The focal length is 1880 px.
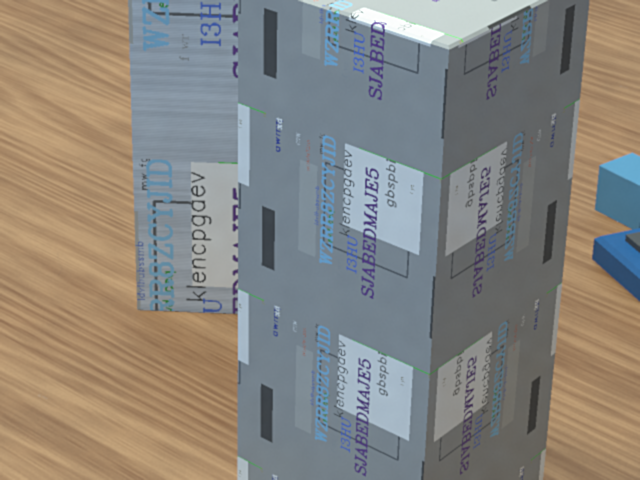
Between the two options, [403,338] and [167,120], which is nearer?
[403,338]

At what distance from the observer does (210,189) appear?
2.431 feet

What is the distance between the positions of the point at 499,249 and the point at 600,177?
0.980 feet

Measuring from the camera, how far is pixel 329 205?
55.1cm

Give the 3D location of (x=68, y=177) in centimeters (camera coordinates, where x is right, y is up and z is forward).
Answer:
(-11.7, 2.9, 87.3)

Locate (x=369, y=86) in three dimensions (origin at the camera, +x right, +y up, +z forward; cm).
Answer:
(1.4, 4.3, 52.4)

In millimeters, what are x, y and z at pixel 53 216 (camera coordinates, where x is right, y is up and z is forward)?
(-119, 11, 840)

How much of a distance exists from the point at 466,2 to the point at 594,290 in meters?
0.29

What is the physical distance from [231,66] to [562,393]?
17.9 centimetres

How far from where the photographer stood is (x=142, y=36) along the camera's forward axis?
71.1cm

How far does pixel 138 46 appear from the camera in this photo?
0.71 metres

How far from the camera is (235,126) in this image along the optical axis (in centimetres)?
72.7

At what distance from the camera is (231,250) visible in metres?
0.75

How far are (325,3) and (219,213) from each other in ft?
0.76

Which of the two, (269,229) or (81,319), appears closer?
(269,229)

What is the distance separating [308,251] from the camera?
0.56 m

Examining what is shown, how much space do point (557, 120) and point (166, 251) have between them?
239mm

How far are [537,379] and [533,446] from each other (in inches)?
1.07

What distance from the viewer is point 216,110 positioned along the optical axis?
72.4 centimetres

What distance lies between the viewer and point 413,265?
1.765 feet

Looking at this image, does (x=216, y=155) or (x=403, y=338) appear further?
(x=216, y=155)
